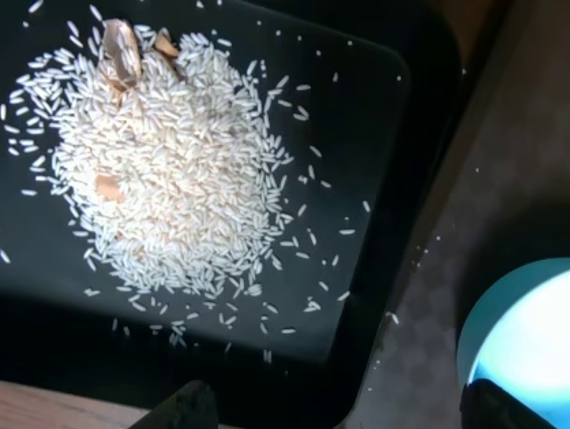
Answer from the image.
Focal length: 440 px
What lateral correction lines the TCP up with the black tray at pixel column 0, row 321?
1: left 16.1 cm 2: right 16.1 cm
Answer: 1
What advance is still needed to bring the fingertips level with the black tray at pixel column 0, row 321?
1: 3.3 cm 2: 10.2 cm 3: 5.8 cm
Answer: 2
